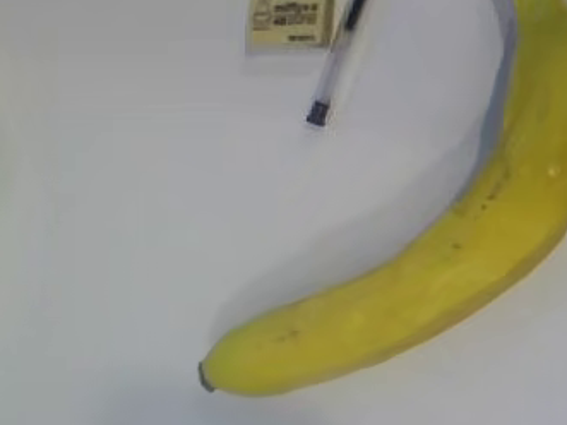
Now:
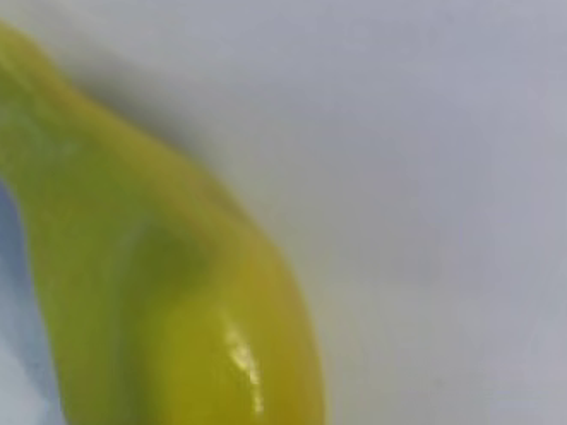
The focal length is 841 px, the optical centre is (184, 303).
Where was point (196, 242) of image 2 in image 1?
[543, 63]
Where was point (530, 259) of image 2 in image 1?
out of view
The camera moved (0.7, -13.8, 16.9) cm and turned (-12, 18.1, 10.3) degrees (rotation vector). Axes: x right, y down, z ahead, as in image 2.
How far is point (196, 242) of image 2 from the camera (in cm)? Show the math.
Same point in image 1: (543, 63)
Lens distortion: small
With the camera's turn undone = (543, 63) rotated by (12, -18.1, -10.3) degrees = (212, -156)
Parallax in y = -156 - 242 = -398 px
Pixels from centre = -156 - 303 = -459 px
Depth = (focal length · move down - pixels from centre · move ahead) / parallax = (841 · (-13.8) - (-459) · 16.9) / (-398) = (-11605.8 - (-7757.1)) / (-398) = -3848.7 / (-398) = 9.7 cm
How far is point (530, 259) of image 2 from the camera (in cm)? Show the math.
Same point in image 1: out of view, so can't triangulate
Depth by eye ≈ 12.3 cm
